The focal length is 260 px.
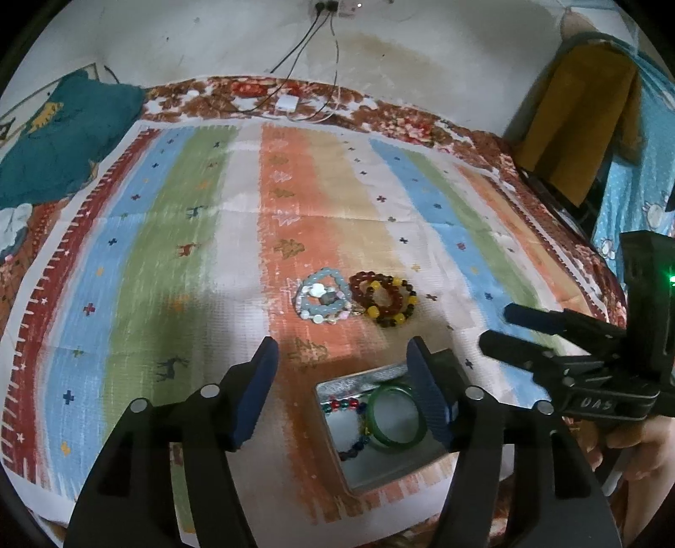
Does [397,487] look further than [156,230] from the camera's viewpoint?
No

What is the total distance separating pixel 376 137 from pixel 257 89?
1.589 ft

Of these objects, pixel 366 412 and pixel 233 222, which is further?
pixel 233 222

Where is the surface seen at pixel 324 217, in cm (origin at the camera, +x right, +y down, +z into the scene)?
(-2.9, -9.9, 41.0)

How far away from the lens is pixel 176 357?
8.18 inches

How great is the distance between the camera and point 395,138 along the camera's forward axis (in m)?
0.797

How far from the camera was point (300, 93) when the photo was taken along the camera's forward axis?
0.785 meters

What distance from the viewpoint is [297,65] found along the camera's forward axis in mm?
743

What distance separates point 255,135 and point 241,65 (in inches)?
20.03

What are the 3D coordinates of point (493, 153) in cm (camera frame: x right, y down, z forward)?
(72.7, -60.0, 98.3)

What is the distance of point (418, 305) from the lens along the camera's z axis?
1.126ft

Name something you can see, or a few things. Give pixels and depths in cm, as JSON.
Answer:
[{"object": "grey metal tin", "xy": [382, 472], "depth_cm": 19.1}]

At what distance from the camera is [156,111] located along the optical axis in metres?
0.526

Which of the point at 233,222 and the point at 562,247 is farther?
the point at 562,247

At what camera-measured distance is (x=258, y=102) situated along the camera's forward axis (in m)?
0.693

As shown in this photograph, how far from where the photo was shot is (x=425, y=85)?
0.885 m

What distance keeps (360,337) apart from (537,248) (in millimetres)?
683

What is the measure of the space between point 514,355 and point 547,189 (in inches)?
53.76
